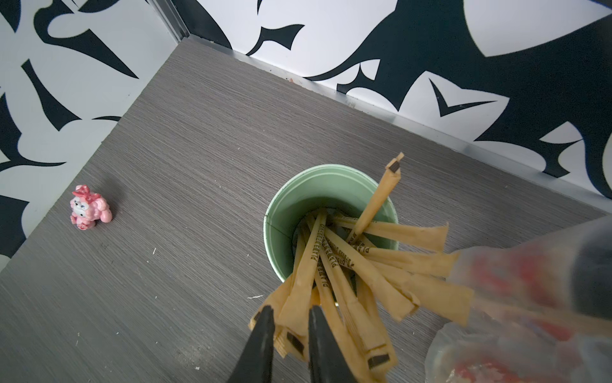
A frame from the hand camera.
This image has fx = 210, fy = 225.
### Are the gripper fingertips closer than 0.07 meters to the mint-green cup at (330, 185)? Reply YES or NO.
NO

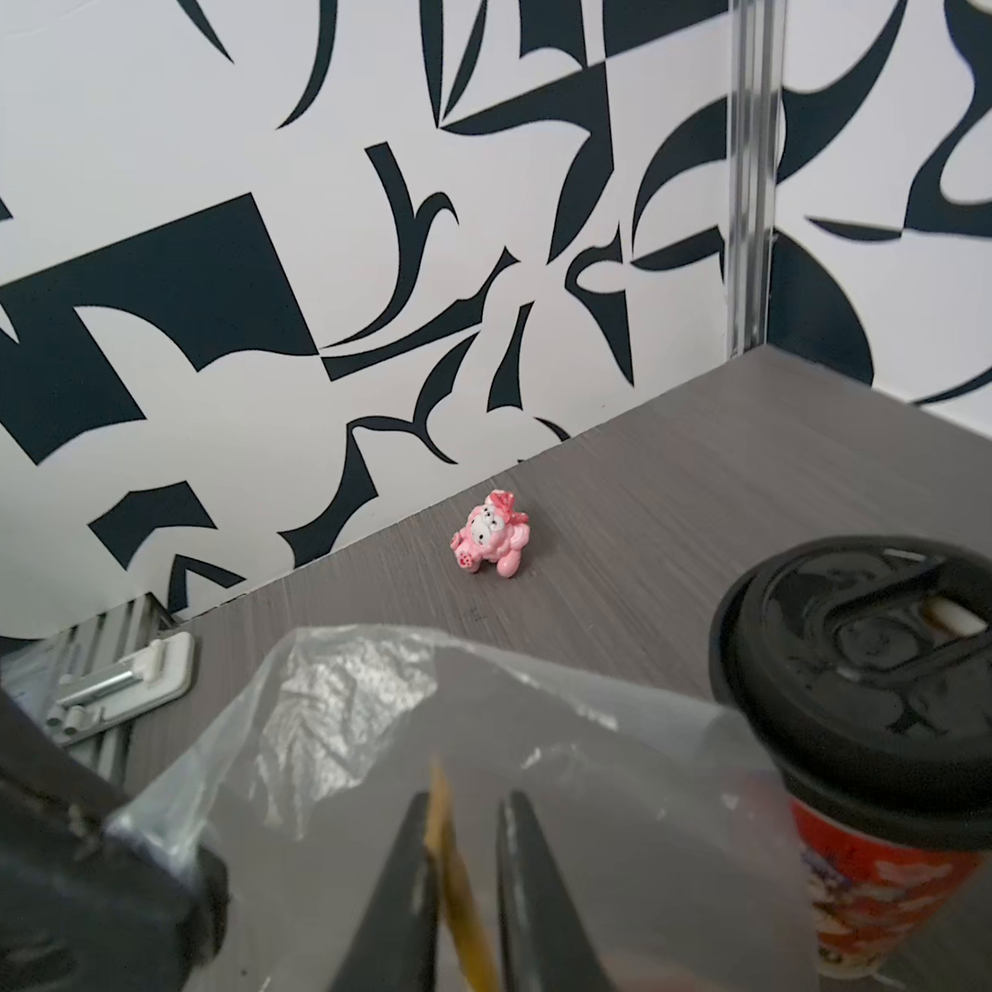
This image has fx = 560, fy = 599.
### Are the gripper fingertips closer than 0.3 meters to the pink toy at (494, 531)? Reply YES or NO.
NO

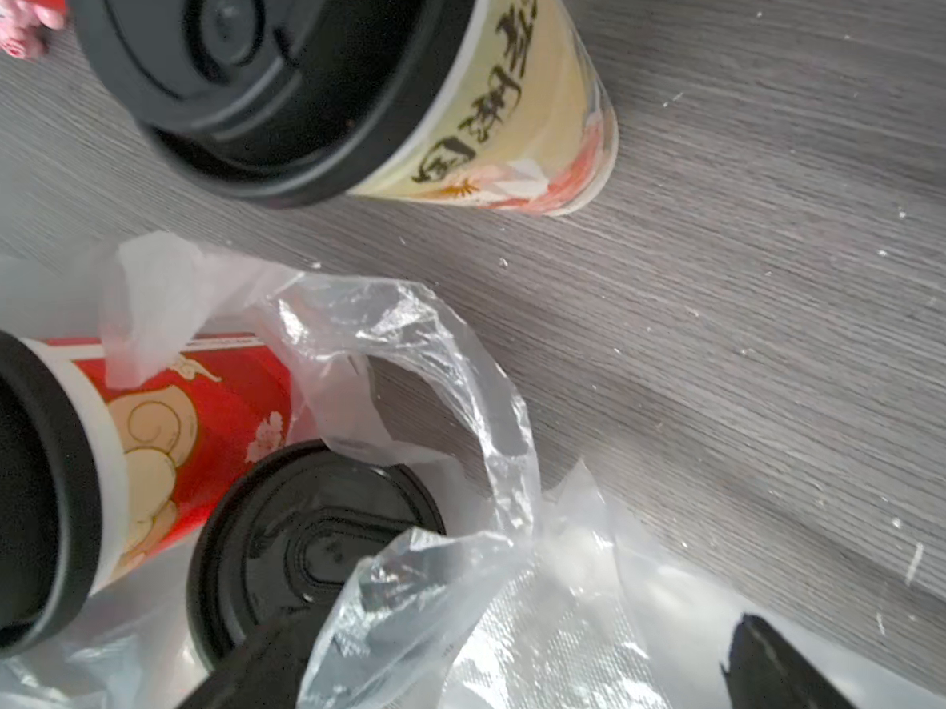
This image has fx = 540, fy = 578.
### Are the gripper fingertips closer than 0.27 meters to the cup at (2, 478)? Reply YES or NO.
YES

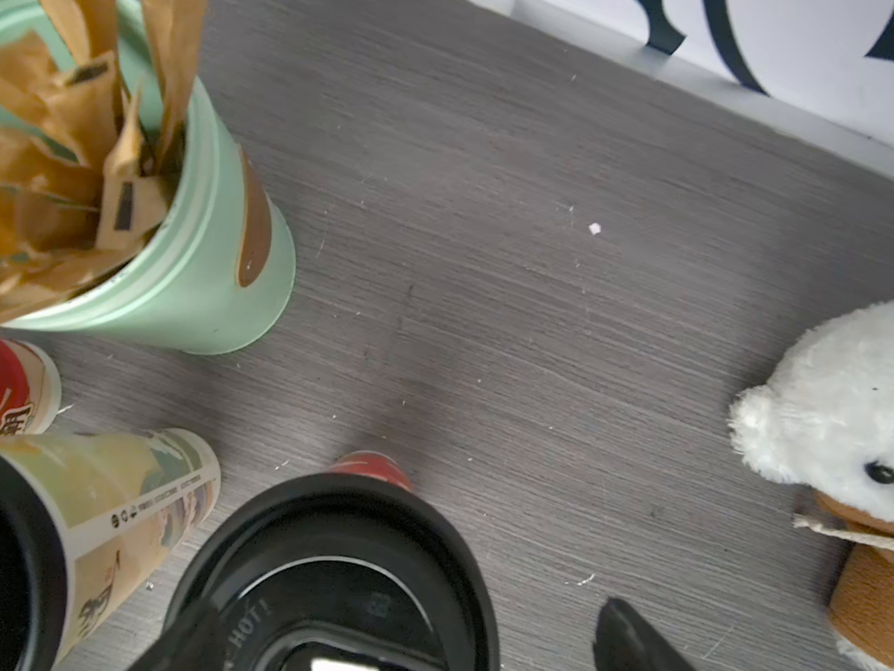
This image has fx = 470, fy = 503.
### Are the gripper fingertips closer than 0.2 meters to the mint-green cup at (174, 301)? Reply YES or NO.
YES

